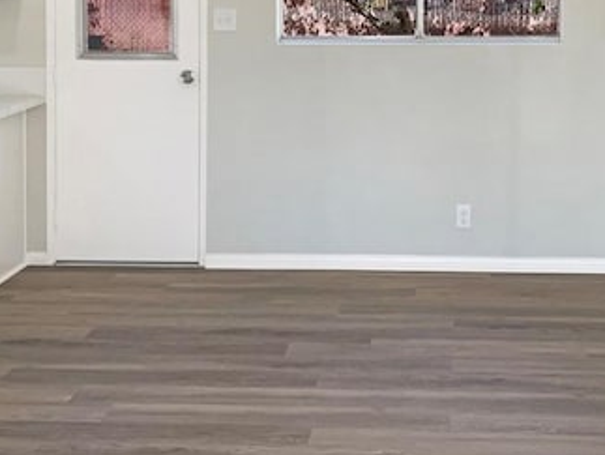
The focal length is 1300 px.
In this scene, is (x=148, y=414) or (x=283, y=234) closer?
(x=148, y=414)

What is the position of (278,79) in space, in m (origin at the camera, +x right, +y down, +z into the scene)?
(-0.12, -0.70, 6.22)

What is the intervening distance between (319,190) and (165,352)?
153cm

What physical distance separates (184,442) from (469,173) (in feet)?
8.43

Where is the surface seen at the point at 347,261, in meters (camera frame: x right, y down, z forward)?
(0.22, 0.16, 6.34)

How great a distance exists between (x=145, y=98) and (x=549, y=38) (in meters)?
1.95

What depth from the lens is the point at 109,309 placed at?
5.68 meters

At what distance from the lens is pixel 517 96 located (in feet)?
20.0

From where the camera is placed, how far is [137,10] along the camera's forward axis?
20.7ft

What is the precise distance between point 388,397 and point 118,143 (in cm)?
244

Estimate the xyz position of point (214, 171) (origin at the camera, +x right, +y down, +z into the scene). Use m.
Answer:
(-0.42, -0.27, 6.34)

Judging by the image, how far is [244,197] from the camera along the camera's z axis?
634 centimetres

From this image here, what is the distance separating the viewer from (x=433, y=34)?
615cm

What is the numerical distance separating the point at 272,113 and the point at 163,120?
53 centimetres

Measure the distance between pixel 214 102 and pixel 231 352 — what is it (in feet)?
5.41

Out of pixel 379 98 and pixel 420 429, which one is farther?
pixel 379 98

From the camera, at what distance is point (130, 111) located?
6.35 meters

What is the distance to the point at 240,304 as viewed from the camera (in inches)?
226

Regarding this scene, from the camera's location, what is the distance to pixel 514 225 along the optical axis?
6.20 metres

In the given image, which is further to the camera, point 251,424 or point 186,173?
point 186,173

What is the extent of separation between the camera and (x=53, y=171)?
643 cm
